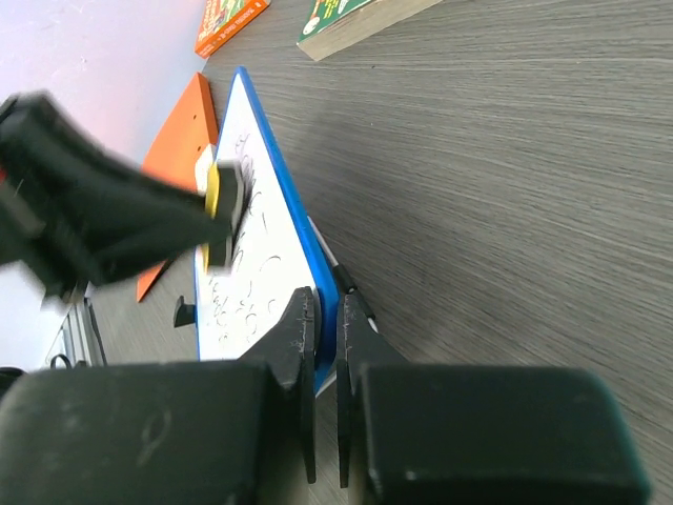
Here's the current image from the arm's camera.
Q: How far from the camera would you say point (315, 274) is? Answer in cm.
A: That's 14.5 cm.
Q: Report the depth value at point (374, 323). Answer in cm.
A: Point (374, 323) sits about 28.4 cm away.
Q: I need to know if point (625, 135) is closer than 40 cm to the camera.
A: yes
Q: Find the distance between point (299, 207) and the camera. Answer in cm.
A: 17.6 cm or so.
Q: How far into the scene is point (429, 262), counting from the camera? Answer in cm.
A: It's about 27.0 cm away.
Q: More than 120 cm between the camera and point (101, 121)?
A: no
